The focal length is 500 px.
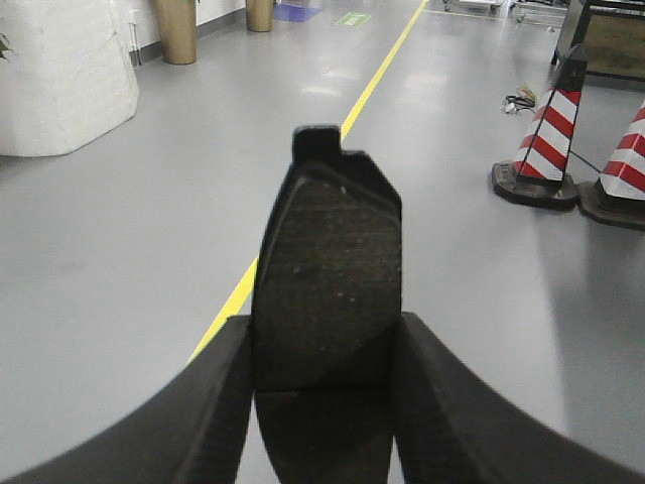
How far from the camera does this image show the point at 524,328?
159.6 centimetres

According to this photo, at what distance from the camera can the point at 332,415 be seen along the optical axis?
133 millimetres

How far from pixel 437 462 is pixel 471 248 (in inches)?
76.82

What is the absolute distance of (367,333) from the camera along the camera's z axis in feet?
0.413

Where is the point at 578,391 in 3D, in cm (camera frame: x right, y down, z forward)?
(71.6, 45.9, 139.7)

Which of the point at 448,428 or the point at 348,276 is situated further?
the point at 348,276

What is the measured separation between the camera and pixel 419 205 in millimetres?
2212

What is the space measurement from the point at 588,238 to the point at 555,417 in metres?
1.008

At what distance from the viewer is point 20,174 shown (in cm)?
224.2

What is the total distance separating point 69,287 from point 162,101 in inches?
71.44

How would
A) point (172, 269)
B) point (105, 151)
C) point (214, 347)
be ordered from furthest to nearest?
point (105, 151) > point (172, 269) > point (214, 347)

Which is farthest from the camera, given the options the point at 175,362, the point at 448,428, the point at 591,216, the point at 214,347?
the point at 591,216

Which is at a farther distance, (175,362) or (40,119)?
(40,119)

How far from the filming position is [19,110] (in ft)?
7.393

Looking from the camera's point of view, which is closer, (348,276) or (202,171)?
(348,276)

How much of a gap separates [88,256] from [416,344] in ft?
6.101

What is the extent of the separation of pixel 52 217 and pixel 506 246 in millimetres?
1789

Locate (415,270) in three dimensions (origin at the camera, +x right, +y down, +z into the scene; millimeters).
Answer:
(341, 159, 1808)

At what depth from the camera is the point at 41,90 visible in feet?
7.322

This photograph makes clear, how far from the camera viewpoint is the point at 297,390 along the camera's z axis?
0.427 feet

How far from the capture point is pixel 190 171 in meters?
2.346

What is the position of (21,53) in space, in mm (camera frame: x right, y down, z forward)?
(-1279, -739, 2129)

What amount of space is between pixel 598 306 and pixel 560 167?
767 millimetres
